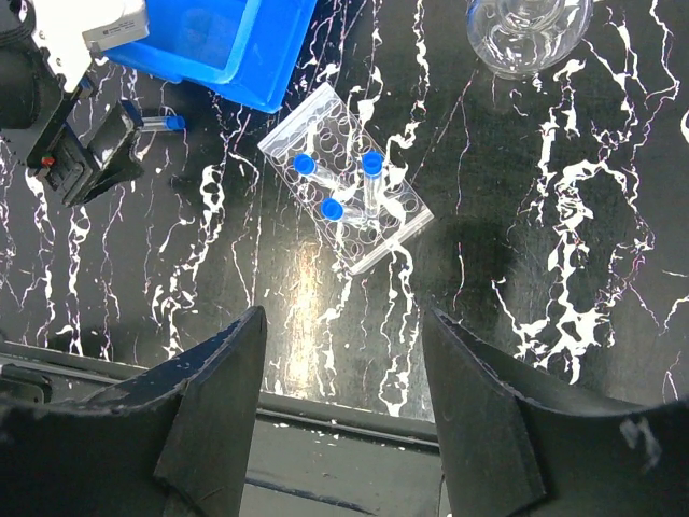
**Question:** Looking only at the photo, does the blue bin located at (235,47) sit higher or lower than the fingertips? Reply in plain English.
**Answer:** In the photo, the blue bin located at (235,47) appears higher than the fingertips.

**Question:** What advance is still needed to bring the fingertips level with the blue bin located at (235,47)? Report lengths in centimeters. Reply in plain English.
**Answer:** For the fingertips to be even with the blue bin located at (235,47), the arm must advance 21.9 cm.

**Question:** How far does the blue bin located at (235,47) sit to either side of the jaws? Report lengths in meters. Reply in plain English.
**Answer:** The off-center distance of the blue bin located at (235,47) from the gripper centerline is 0.076 m left.

